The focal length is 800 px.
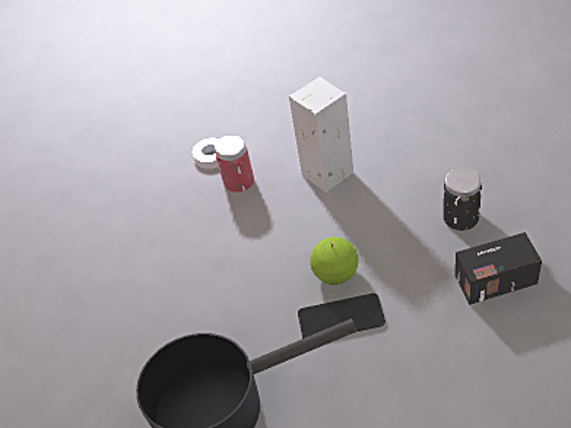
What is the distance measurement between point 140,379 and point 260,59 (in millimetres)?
884

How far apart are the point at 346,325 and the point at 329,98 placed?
0.44 m

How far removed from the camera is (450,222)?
4.802 ft

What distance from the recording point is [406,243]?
1.47 m

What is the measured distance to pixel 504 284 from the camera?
4.402ft

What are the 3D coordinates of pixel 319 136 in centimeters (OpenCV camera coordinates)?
(6.2, -14.0, 147.1)

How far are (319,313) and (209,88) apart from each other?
0.67m

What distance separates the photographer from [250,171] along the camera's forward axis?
1588 millimetres

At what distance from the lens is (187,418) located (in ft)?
4.24

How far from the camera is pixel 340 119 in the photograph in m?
1.49

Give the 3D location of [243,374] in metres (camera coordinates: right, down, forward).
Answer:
(-0.067, 0.261, 1.330)

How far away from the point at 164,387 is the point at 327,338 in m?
0.29

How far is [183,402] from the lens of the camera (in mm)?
1313

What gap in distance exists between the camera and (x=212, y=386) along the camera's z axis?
1324 mm

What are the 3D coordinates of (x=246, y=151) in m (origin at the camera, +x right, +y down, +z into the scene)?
(-0.071, -0.118, 1.561)

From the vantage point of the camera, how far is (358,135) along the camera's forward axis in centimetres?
167.7
